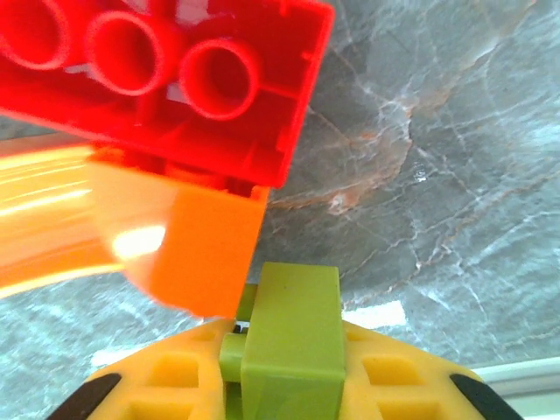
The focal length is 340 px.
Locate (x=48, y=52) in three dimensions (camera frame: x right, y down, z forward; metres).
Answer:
(-0.044, -0.029, 0.063)

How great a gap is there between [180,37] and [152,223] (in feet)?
0.12

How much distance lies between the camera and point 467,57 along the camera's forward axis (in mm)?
74

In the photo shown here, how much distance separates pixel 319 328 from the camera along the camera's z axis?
0.236 feet

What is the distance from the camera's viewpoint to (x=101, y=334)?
0.12 m

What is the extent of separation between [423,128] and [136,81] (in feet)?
0.21

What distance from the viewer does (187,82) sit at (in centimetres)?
6.1

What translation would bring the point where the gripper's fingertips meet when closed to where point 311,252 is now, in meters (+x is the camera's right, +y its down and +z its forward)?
(0.008, -0.022, 0.007)

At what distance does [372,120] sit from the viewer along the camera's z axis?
82 mm

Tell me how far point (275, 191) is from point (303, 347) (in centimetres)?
4.0

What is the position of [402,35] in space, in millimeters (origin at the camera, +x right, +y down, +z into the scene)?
(26, -37, 73)

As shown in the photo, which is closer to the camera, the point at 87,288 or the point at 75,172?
the point at 75,172

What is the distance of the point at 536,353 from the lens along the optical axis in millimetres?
115

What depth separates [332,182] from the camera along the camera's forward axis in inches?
3.53

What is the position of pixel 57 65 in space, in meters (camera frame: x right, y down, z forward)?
(-0.041, -0.026, 0.061)

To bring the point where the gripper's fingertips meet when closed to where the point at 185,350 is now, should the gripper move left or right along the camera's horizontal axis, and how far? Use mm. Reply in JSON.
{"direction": "left", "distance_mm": 21}

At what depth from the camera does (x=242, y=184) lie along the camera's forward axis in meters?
0.07

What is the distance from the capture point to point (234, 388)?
0.07 meters

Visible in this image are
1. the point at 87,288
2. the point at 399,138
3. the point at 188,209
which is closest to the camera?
the point at 188,209

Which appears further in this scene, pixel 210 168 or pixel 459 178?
pixel 459 178

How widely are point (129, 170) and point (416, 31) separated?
6.5cm

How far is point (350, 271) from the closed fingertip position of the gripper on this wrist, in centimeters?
2.7

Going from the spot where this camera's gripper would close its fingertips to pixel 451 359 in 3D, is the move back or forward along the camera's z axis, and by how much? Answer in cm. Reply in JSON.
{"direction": "forward", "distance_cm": 2.5}

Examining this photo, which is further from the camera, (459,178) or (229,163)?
(459,178)

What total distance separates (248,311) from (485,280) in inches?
2.84

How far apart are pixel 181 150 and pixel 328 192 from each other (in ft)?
0.14

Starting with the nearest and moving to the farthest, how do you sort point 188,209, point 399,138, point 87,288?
point 188,209 < point 399,138 < point 87,288
